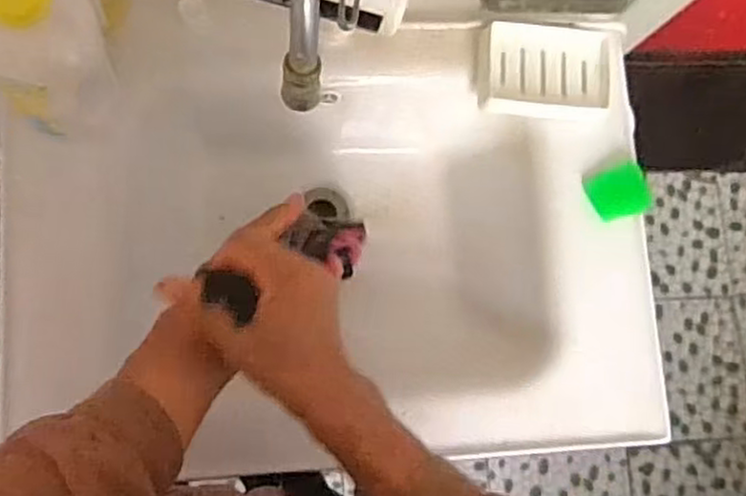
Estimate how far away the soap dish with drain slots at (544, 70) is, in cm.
70.4
